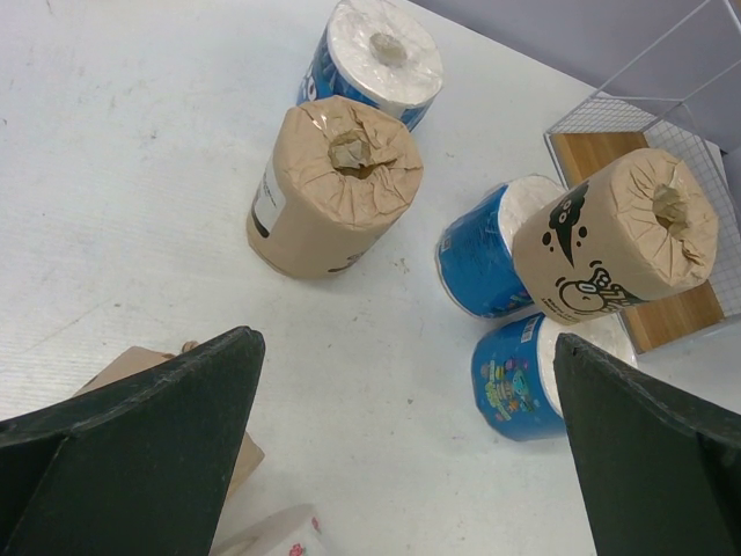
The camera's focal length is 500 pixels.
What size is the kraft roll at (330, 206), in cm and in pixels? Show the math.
Physical size ~ 14.4 cm
Edge pixels: (304, 277), (368, 107)
Apparent size = sqrt((368 - 304)**2 + (277 - 107)**2) = 182 px
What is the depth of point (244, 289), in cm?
40.6
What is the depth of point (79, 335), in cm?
34.3
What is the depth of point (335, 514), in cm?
38.2
